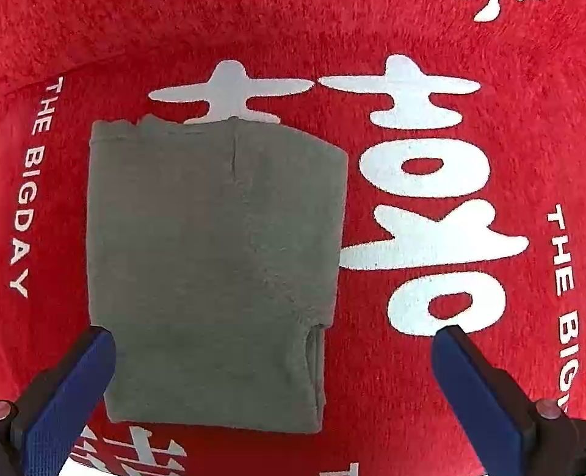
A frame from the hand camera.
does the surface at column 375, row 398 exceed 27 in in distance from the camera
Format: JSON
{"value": false}
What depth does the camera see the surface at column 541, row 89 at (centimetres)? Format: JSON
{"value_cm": 38.1}
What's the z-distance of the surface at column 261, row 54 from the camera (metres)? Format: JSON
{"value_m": 0.396}
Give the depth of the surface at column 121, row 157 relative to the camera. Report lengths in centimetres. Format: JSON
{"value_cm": 32.9}
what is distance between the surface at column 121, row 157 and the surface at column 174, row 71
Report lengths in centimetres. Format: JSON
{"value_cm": 14.3}
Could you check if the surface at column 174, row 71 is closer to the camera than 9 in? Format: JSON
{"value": false}
